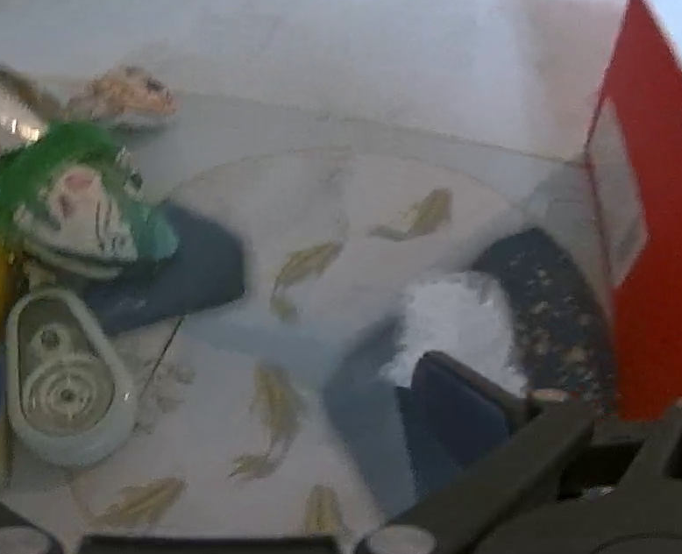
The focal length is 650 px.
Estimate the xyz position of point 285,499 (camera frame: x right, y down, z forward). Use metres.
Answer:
(-0.018, 0.084, 0.237)

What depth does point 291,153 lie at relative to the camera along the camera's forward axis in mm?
352

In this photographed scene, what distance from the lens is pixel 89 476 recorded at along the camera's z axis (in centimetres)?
23.4

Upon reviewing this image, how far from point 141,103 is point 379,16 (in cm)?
20.0

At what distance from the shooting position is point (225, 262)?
0.997 feet

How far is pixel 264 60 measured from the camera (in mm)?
406

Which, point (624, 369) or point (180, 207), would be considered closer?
point (624, 369)

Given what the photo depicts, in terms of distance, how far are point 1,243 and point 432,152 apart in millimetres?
232

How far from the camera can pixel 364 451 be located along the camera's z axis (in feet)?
0.83

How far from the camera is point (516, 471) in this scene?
0.08 meters

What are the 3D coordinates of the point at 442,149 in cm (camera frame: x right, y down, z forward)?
(5.8, -7.0, 36.2)

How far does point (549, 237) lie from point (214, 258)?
17.0 cm

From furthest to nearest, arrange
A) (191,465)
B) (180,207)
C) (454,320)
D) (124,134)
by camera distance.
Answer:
1. (124,134)
2. (180,207)
3. (454,320)
4. (191,465)

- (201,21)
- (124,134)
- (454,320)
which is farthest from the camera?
(201,21)

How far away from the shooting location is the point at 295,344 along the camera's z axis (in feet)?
0.92

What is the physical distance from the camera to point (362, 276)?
0.997 feet

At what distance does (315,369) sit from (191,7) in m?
0.31

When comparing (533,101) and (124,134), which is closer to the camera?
(124,134)

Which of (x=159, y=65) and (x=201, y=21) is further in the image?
(x=201, y=21)

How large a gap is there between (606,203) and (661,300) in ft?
0.30

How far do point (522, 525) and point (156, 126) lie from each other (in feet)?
1.12

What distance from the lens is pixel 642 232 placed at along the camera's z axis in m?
0.27

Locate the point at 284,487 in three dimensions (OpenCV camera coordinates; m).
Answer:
(-0.019, 0.080, 0.240)
